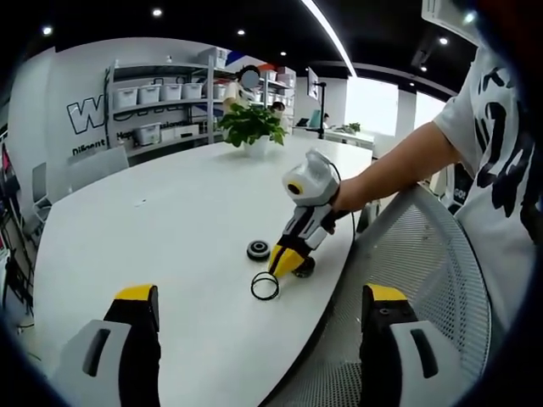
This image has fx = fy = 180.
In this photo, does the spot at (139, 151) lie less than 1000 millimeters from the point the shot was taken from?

No.

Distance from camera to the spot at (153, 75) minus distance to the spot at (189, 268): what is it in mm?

1421

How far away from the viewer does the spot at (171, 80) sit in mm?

2069

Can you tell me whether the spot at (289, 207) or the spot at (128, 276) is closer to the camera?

spot at (128, 276)

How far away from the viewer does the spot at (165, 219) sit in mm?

414

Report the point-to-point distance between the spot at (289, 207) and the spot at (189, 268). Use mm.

307

